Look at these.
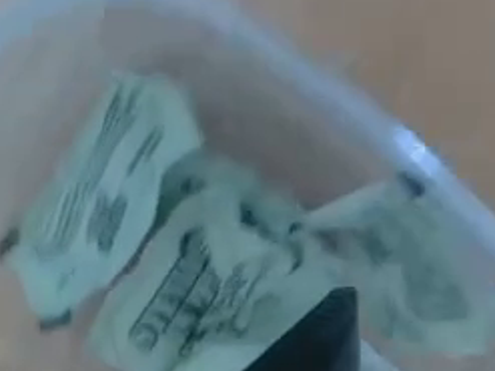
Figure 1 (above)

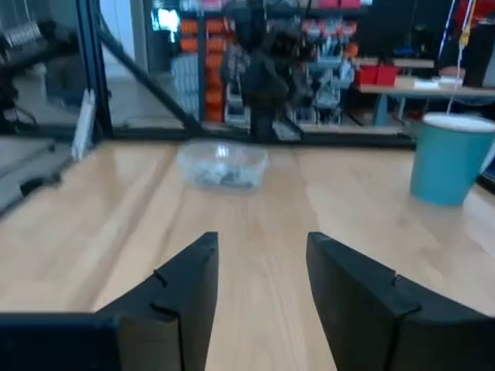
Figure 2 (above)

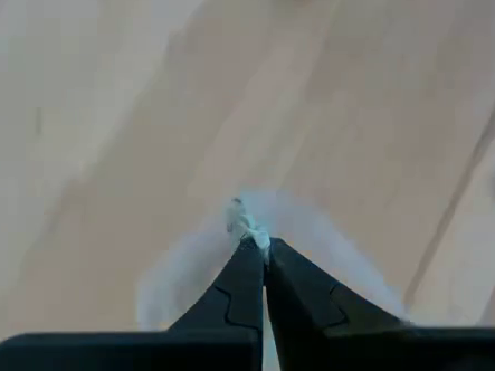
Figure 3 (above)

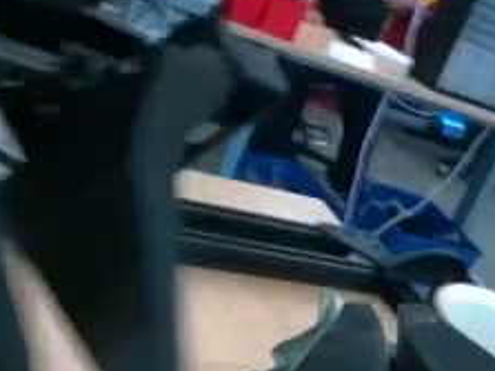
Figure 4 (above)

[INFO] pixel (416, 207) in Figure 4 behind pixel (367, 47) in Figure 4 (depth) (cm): 42.6
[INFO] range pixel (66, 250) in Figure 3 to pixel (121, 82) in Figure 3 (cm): 9.1
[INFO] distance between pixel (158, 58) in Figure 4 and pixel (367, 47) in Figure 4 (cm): 246.2
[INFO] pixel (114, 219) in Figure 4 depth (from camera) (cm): 15.9
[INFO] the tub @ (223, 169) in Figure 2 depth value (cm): 52.2
